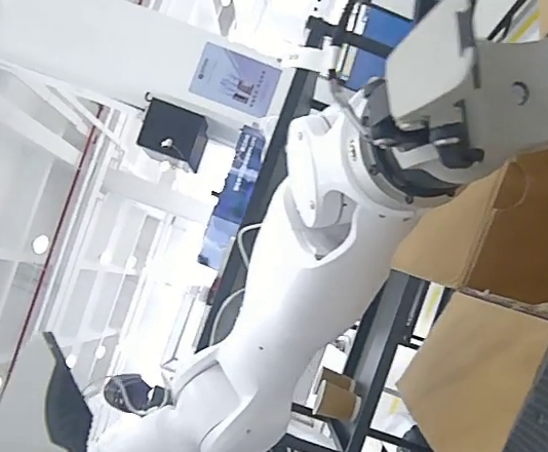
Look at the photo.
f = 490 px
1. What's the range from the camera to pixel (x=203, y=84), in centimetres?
About 411.8 centimetres from the camera.
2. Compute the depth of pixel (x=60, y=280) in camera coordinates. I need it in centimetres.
I'd say 554.6 centimetres.
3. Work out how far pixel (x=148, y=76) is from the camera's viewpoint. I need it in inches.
The depth is 162.1 inches.
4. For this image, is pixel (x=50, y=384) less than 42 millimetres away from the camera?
Nope.
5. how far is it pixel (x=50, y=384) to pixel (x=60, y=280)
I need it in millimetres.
roughly 5939 millimetres
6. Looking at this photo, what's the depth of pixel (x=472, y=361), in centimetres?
36.2 centimetres from the camera.
